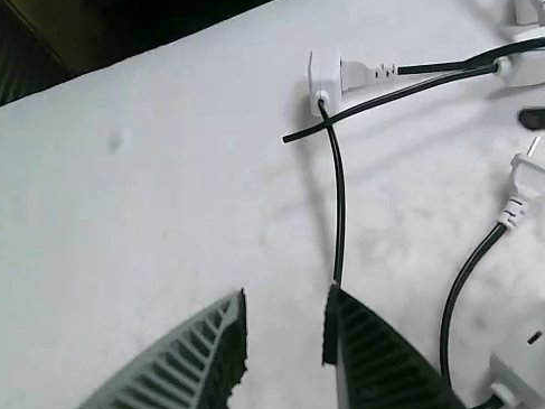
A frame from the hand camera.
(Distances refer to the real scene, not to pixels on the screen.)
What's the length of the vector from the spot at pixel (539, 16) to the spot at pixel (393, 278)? About 172 millimetres.
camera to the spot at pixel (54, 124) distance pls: About 359 millimetres.
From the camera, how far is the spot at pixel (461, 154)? About 258 millimetres.
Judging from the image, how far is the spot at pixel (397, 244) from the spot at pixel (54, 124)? About 255 millimetres.
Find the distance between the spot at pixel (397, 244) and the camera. About 242 millimetres.
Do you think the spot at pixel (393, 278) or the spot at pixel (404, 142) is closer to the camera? The spot at pixel (393, 278).
